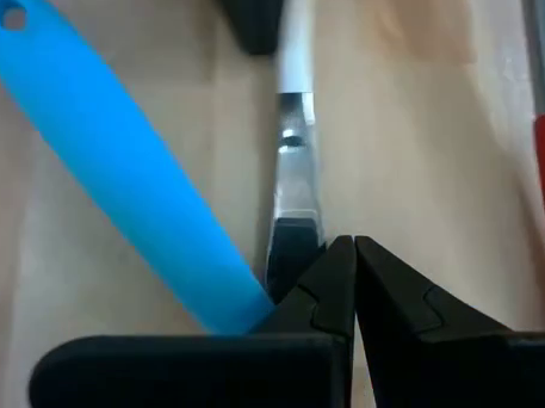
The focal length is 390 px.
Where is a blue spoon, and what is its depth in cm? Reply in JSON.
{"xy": [61, 84], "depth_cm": 8.7}
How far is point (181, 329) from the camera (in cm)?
9.5
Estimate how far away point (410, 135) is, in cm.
11.3
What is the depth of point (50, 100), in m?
0.087
